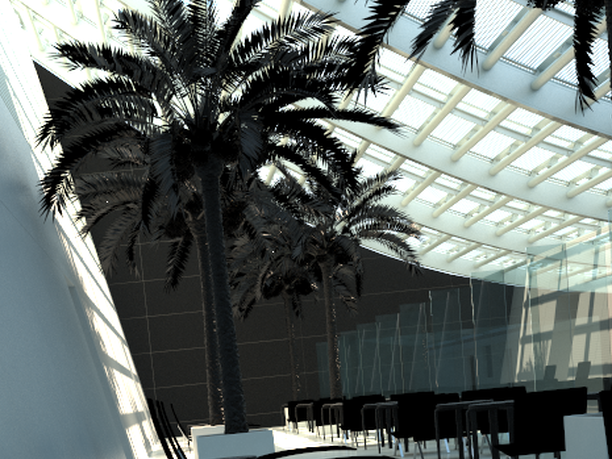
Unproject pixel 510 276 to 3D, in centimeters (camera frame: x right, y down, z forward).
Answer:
(305, 73, 1798)

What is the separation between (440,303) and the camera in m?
21.0

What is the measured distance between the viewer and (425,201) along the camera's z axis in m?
34.8

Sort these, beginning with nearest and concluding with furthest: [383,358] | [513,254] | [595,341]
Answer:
[595,341] < [383,358] < [513,254]

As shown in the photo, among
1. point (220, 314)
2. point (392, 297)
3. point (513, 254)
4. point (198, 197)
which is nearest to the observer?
point (220, 314)

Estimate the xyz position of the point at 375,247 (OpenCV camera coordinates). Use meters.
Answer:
(2.35, 0.66, 40.49)

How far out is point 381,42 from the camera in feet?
36.4

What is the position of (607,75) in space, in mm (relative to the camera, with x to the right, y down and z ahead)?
(5061, -2451, 21350)

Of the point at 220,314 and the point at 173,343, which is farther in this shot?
the point at 173,343

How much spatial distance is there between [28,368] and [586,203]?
71.9ft

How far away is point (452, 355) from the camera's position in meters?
20.9

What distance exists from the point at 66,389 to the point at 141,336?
94.4 ft

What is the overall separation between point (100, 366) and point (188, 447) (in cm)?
926

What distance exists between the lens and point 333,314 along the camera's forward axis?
2898cm

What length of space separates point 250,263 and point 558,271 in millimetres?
13556

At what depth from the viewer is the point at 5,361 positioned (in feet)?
25.0

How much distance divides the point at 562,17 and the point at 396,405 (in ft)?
21.4

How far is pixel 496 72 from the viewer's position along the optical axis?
22558 millimetres

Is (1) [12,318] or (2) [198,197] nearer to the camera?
(1) [12,318]

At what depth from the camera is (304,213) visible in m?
28.5

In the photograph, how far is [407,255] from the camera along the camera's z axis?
2954cm

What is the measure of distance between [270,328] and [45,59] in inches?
455

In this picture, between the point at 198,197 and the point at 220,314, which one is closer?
the point at 220,314
